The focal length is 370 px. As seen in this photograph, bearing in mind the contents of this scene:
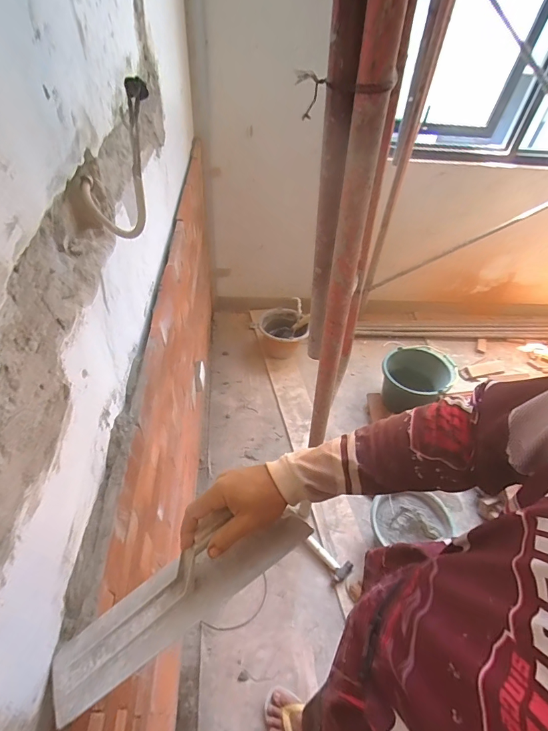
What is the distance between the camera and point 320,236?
2.071 ft

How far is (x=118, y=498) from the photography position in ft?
1.744

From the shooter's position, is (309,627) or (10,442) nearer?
(10,442)

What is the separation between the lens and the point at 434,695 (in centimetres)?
27.6

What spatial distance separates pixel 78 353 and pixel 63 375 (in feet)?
0.162

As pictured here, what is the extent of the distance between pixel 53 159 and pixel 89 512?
0.427m

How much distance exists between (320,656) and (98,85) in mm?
1442

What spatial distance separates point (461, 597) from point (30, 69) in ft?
1.996

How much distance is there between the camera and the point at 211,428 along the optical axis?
63.36 inches

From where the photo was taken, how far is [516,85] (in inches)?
55.07

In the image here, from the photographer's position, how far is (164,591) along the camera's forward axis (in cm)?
43.0

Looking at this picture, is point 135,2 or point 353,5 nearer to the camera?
point 353,5

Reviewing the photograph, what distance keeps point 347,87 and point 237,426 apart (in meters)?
1.343

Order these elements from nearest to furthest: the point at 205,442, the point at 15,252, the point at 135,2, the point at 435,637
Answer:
the point at 435,637
the point at 15,252
the point at 135,2
the point at 205,442

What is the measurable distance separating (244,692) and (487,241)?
2.038 metres

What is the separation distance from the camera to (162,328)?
800 mm

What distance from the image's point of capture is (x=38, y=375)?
380 mm

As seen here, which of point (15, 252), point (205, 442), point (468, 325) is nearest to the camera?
point (15, 252)

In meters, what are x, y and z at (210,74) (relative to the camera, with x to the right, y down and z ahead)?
(-0.220, -1.015, 1.306)

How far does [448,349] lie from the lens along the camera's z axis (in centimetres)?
206.1

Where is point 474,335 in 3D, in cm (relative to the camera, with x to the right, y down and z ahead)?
(113.4, -17.2, 212.1)

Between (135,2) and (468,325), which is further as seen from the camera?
(468,325)

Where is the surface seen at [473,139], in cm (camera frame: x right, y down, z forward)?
(90.5, -102.6, 169.8)
